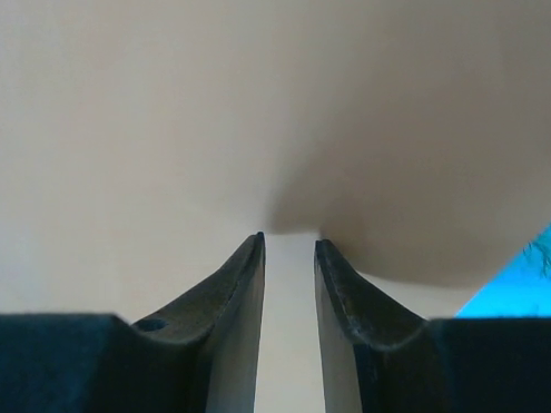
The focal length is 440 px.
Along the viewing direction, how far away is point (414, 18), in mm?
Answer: From where the picture was taken, point (414, 18) is about 103 mm away.
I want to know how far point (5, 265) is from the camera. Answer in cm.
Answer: Point (5, 265) has a depth from the camera of 26.1 cm.
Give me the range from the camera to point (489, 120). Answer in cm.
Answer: From the viewpoint of this photo, point (489, 120) is 10.7 cm away.
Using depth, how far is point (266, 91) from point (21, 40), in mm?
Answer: The straight-line distance between point (266, 91) and point (21, 40) is 102 mm.
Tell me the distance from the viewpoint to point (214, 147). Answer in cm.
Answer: From the viewpoint of this photo, point (214, 147) is 14.9 cm away.
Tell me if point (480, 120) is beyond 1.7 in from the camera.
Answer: Yes
